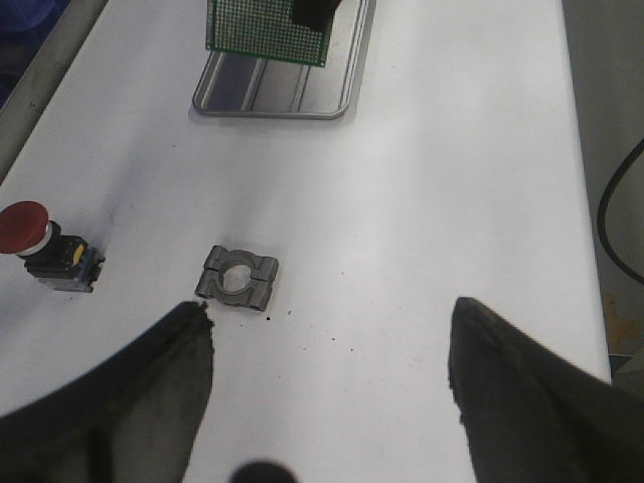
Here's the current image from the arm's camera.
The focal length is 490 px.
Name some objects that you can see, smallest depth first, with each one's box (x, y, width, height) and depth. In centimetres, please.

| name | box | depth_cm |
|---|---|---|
| green mesh panel | [206, 0, 126, 66] | 32.2 |
| gray metal clamp block | [195, 246, 84, 65] | 34.0 |
| black bottle with red cap | [0, 201, 104, 91] | 34.4 |
| gray metal tray | [193, 0, 182, 119] | 46.7 |

